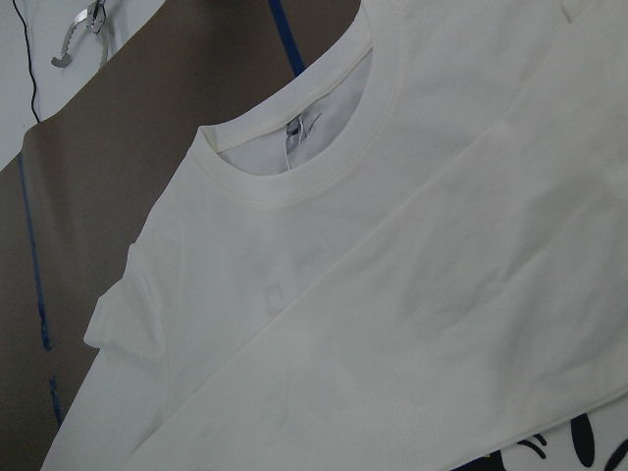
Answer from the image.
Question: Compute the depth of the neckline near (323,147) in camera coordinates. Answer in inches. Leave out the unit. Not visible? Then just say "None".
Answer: 13.0

